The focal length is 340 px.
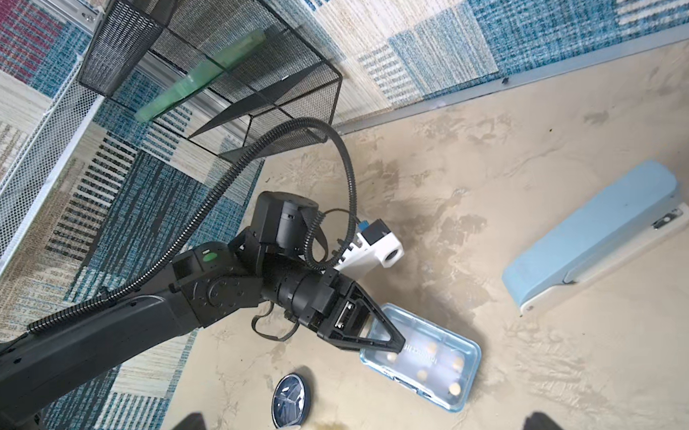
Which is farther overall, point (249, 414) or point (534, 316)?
point (249, 414)

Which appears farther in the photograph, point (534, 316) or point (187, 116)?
point (187, 116)

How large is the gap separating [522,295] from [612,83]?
251 mm

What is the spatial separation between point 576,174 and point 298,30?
17.86 inches

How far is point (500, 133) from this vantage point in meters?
0.439

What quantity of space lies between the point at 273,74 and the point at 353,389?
21.50 inches

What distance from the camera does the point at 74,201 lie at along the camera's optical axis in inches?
27.63

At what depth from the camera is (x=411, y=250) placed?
45.7 cm

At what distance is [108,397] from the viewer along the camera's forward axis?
71.9 centimetres

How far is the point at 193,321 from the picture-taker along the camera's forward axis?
1.118ft

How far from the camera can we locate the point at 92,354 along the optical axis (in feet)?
0.985

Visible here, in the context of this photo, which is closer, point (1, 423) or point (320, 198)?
point (1, 423)

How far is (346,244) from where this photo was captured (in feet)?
1.292

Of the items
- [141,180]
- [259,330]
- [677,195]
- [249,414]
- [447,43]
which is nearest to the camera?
[677,195]

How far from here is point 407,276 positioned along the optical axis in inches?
17.43

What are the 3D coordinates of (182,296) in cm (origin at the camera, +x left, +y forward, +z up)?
(15.3, 33.1, -7.4)

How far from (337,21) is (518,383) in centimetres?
50.7

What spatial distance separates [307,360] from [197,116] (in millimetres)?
626

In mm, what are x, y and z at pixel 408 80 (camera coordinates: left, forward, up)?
(-107, 572, 204)

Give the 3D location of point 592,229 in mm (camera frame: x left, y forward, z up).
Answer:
(-203, 265, -11)

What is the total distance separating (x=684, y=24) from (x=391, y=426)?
50.7cm

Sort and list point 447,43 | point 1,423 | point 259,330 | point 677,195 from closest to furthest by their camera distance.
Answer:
point 677,195 < point 1,423 < point 447,43 < point 259,330

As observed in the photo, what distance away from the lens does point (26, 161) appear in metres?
0.635
